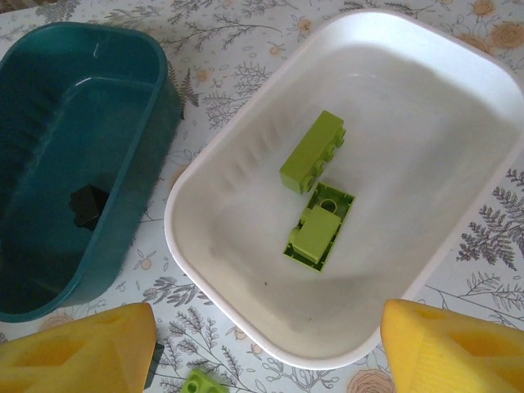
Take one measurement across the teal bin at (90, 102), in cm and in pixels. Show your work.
Real span ≈ 23.7 cm
Edge pixels: (90, 25), (90, 300)
Span in the image = 300 - 25 = 275 px
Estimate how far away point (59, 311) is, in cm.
27.6
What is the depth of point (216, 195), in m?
0.265
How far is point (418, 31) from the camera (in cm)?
23.5
